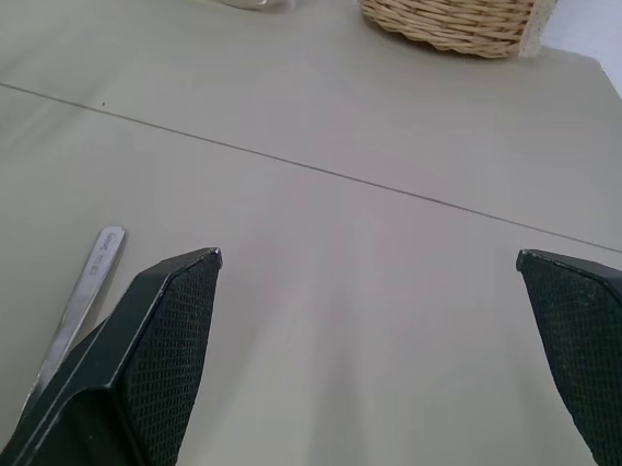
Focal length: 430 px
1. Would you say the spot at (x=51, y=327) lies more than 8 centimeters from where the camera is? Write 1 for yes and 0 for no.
1
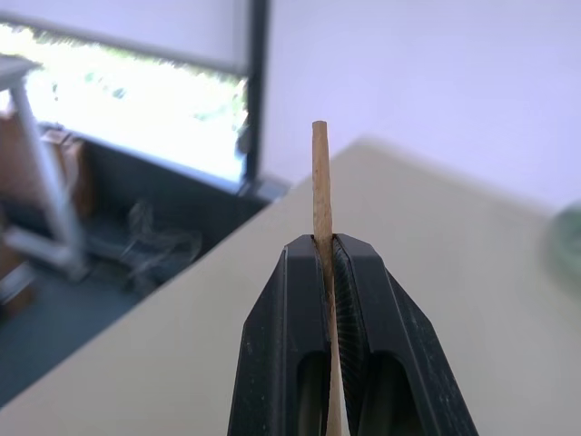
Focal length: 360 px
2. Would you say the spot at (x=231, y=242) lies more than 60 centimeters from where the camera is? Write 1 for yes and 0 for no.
0
